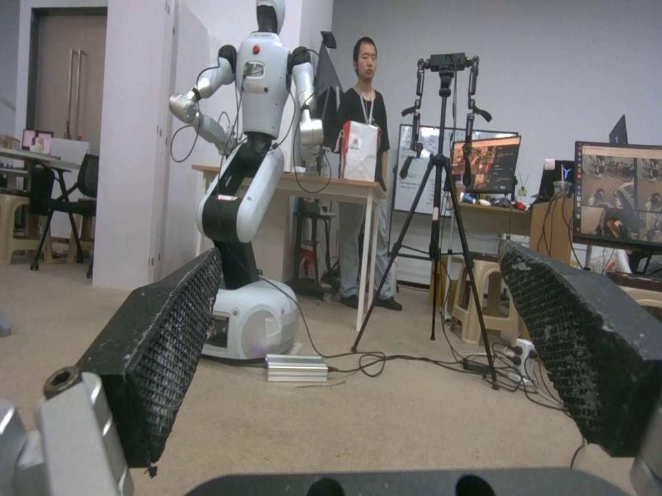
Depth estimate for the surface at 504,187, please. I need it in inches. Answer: 89.7 in or so.
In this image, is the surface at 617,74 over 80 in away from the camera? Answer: Yes
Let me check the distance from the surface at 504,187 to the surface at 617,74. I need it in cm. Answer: 229.0 cm
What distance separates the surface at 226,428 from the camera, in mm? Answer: Its depth is about 865 mm.
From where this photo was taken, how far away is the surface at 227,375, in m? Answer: It's roughly 1.159 m from the lens.
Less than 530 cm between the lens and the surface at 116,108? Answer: Yes
